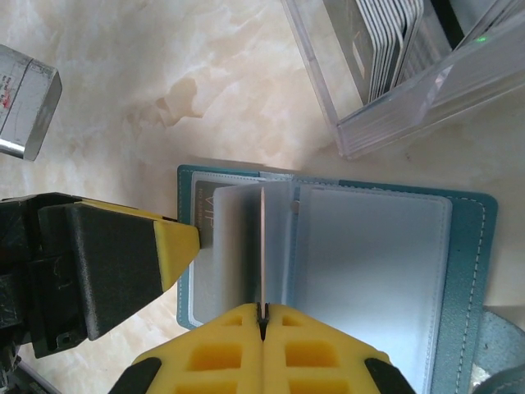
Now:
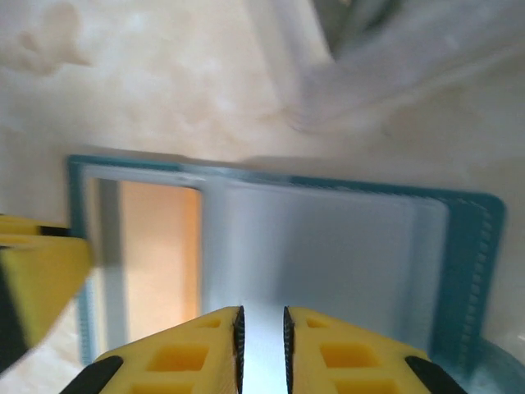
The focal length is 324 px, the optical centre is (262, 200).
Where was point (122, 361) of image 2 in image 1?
on the gripper
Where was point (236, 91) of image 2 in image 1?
[301, 132]
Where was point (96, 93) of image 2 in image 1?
[204, 136]
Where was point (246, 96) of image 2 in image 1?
[308, 135]
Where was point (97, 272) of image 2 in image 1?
[196, 266]
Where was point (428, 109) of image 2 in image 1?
[437, 140]
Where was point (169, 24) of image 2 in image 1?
[256, 88]
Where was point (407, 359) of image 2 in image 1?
on the gripper
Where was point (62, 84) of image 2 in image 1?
[181, 131]
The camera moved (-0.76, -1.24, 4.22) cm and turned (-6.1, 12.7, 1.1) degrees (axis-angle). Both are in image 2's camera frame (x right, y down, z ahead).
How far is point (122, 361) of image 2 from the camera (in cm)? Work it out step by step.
Same point in image 1: it moves with the camera, so can't triangulate
Depth by eye ~ 6.2 cm
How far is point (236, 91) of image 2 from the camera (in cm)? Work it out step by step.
Same point in image 1: (301, 132)
Lens distortion: small
Without the rotation = (301, 132) rotated by (6.1, -12.7, -1.1) degrees = (227, 95)
Shift in x = 227 - 236 = -9 px, too small to triangulate
Depth by eye ~ 10.9 cm
